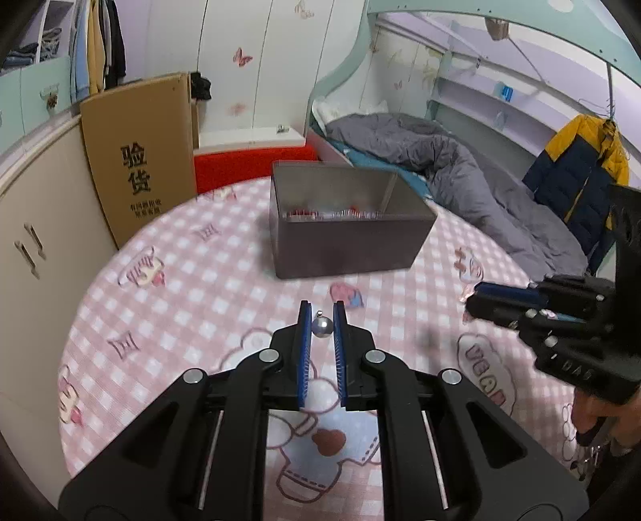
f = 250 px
<question>Give a pixel on the dark grey open box, and its distance along the optical axis in cm.</question>
<answer>(345,245), 20cm</answer>
<question>At which pixel can you see the pink checked cloth, and how far away, in cm?</question>
<answer>(192,305), 18cm</answer>
<question>How far apart are the grey quilt at pixel (461,172) and the surface at (474,189) in real space, point to point? No need to be exact.</question>
<answer>13cm.</answer>
<question>How far does the round silver bead pendant lie from the point of view of this shot? No need to be exact.</question>
<answer>12cm.</answer>
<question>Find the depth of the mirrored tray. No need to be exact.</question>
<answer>No mirrored tray in view.</answer>
<question>distance the surface at (509,196) and the surface at (176,430)
No need to be exact.</question>
<answer>138cm.</answer>
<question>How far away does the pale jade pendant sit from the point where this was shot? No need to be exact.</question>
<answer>Not visible.</answer>
<question>how far away is the surface at (423,148) from the surface at (313,58)
No need to be exact.</question>
<answer>97cm.</answer>
